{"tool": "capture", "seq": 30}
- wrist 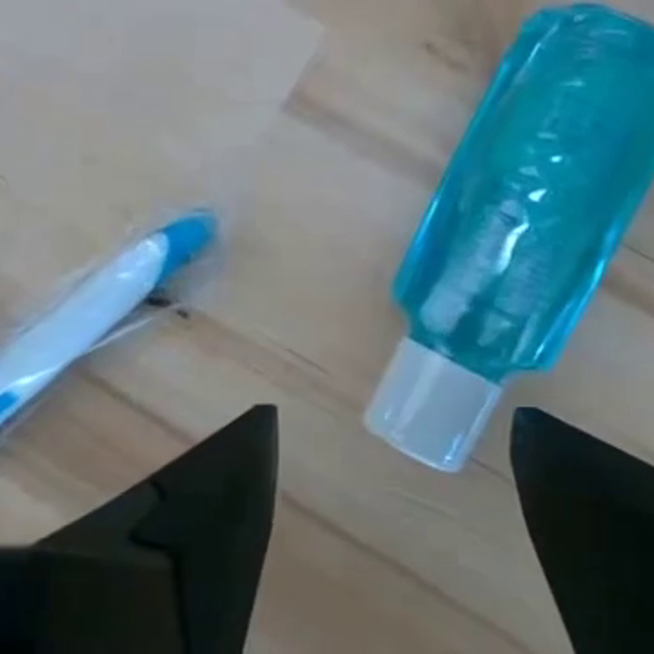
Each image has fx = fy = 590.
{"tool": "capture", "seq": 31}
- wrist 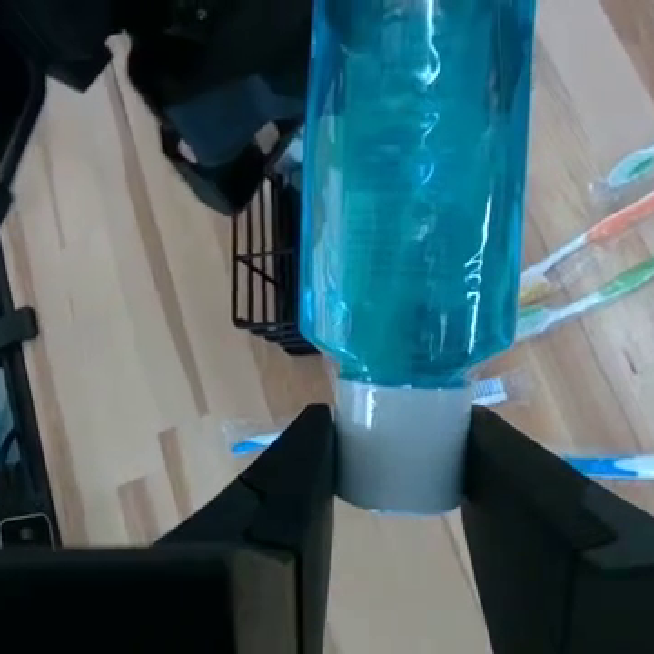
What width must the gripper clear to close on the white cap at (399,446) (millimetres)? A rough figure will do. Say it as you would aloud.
twenty millimetres

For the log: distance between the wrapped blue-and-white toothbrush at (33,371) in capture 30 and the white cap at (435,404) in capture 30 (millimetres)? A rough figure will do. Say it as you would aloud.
ninety-one millimetres

